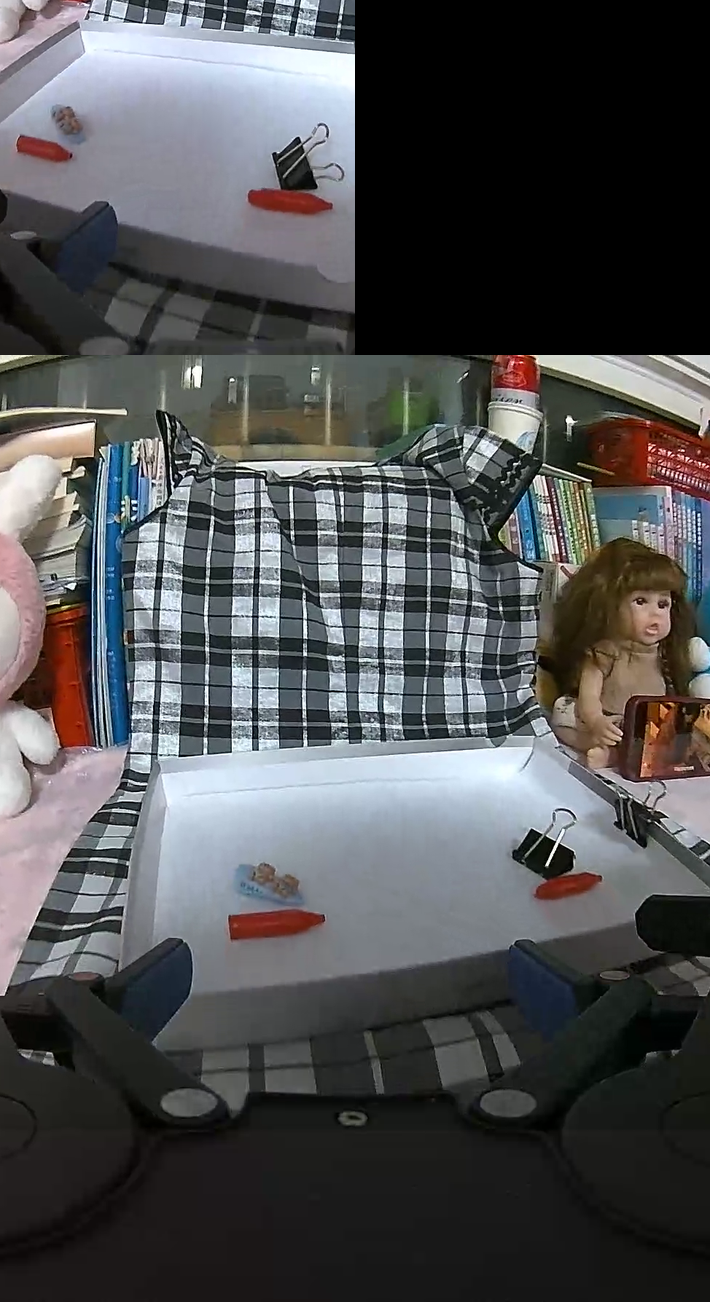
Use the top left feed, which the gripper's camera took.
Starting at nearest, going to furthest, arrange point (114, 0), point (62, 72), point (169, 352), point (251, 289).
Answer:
point (169, 352) < point (251, 289) < point (62, 72) < point (114, 0)

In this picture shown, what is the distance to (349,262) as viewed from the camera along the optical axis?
22.6 centimetres

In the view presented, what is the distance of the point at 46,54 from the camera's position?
1.315ft

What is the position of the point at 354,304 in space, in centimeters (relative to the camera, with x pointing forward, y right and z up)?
(19.9, 7.5, -5.8)

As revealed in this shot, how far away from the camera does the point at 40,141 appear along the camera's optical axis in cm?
31.7

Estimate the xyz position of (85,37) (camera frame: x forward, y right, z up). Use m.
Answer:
(0.443, -0.090, 0.130)

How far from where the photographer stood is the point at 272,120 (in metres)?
0.33

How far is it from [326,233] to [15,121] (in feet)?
0.80

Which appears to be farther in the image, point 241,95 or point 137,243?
point 241,95

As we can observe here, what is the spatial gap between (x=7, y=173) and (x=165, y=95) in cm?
13.5

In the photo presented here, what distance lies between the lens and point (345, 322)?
0.670 feet

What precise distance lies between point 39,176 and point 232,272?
0.501 feet

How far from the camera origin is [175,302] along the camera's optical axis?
0.723ft

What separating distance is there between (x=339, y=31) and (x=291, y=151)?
0.21 meters

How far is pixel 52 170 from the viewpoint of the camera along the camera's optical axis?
311mm

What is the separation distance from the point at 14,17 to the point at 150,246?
396mm

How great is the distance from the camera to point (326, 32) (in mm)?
435

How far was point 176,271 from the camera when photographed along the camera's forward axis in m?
0.23

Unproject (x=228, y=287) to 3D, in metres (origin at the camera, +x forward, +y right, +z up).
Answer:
(0.220, 0.022, -0.051)

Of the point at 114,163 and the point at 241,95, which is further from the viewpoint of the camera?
the point at 241,95

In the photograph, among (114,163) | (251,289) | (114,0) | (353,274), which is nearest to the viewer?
(353,274)

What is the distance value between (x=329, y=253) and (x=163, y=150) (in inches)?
5.23

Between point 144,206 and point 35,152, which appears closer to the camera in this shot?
point 144,206
